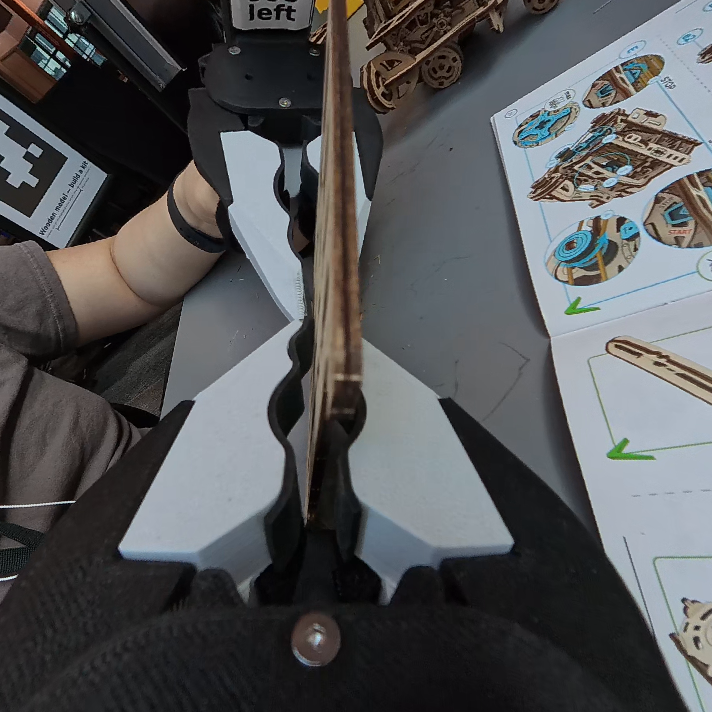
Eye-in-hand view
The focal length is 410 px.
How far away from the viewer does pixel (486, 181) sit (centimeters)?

Roughly 22.0 cm.

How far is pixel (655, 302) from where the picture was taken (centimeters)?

14.3 cm.

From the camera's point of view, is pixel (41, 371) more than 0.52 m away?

no

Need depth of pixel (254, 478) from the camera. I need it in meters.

Pixel (254, 478) sits about 0.075 m away.

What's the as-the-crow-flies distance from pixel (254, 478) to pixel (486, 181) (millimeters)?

Around 204 mm, point to point.

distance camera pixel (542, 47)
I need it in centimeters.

Around 24.3 cm.

